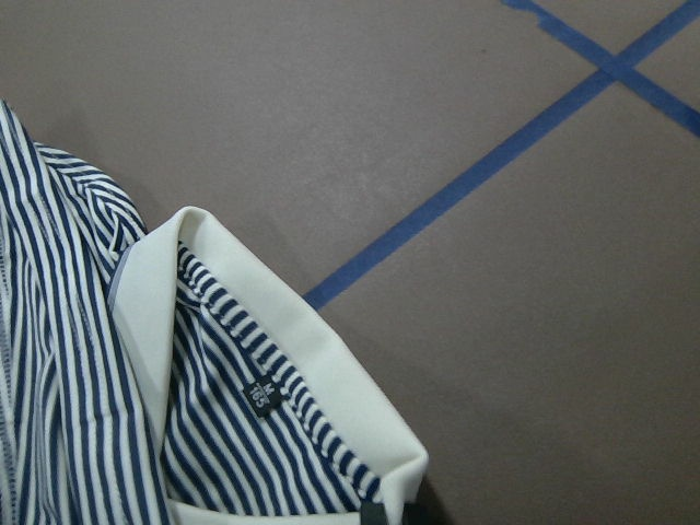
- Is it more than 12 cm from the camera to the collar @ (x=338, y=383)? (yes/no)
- Yes.
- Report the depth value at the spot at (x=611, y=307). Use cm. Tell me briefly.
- In this image, the depth of the spot at (x=611, y=307) is roughly 19.6 cm.
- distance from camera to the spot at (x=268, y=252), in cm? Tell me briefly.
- Along the camera's viewing axis, the spot at (x=268, y=252) is 23.7 cm out.
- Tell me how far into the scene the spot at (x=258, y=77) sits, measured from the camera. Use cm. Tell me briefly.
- Along the camera's viewing axis, the spot at (x=258, y=77) is 28.3 cm out.
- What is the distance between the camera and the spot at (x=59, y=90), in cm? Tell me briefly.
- The distance between the lens and the spot at (x=59, y=90) is 31.5 cm.
